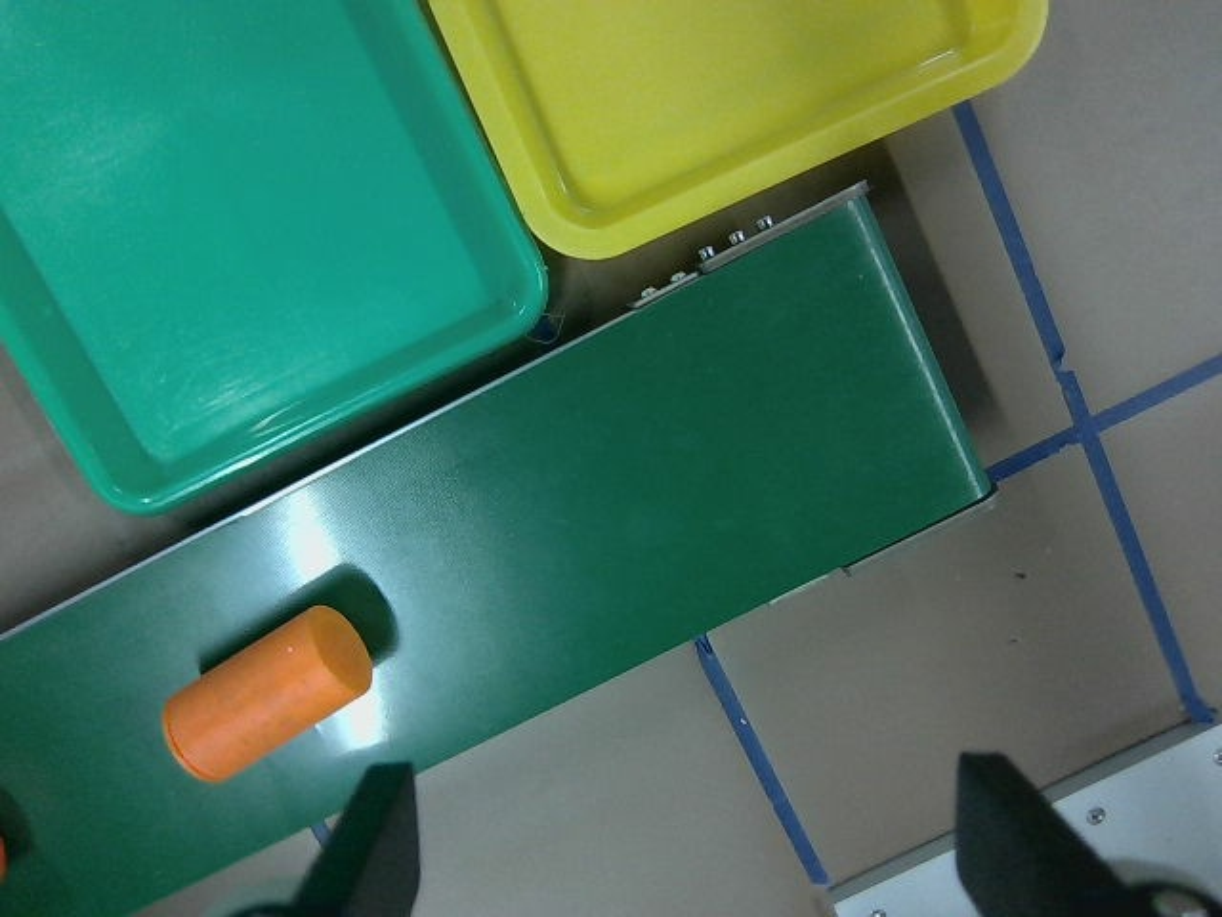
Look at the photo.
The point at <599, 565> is three inches above the table.
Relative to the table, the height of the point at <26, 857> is three inches.
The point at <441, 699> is three inches above the table.
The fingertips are twelve inches off the table.
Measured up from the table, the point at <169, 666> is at three inches.
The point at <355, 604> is three inches above the table.
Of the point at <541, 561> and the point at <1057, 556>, the point at <1057, 556> is lower.
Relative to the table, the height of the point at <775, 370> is three inches.
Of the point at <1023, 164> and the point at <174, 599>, the point at <1023, 164> is lower.
